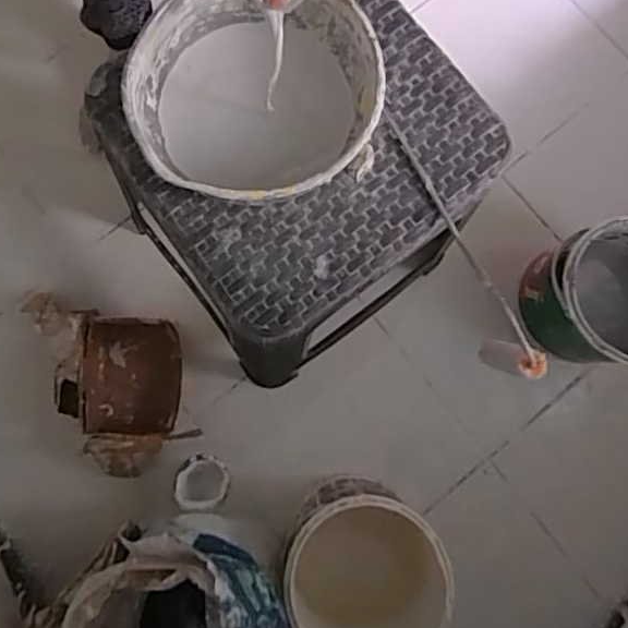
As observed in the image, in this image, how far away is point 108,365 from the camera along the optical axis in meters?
0.968

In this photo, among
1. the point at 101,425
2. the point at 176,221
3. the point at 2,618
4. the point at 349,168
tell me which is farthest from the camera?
the point at 101,425

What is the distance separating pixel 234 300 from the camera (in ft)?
1.690

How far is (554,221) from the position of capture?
1.004 m

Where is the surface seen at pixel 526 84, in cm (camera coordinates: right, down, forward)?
(35.0, -38.4, 104.3)

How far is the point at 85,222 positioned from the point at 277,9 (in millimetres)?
678

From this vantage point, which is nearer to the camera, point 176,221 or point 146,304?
point 176,221

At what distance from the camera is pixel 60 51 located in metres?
1.008

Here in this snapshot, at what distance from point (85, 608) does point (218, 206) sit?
41.0 centimetres

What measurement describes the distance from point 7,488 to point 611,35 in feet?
3.897

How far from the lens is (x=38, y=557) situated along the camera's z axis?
0.953m

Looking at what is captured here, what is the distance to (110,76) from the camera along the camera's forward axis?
0.519 metres

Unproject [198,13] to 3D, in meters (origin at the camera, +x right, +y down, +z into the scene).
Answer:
(-0.096, -0.250, 0.499)

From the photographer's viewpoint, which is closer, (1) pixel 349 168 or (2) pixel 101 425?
(1) pixel 349 168

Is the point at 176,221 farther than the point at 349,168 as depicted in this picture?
Yes

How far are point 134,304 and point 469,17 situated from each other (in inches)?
30.09

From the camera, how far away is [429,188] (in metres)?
0.529

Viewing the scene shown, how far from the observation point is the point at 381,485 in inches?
36.19

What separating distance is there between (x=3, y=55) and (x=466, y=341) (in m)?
0.879

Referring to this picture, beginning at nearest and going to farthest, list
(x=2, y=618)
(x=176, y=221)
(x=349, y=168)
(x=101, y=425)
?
(x=349, y=168) → (x=176, y=221) → (x=2, y=618) → (x=101, y=425)

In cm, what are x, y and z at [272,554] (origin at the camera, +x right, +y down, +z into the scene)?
(-5.9, 30.7, 92.7)

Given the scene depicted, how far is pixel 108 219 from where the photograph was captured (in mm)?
996

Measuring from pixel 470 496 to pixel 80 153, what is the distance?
78.0cm
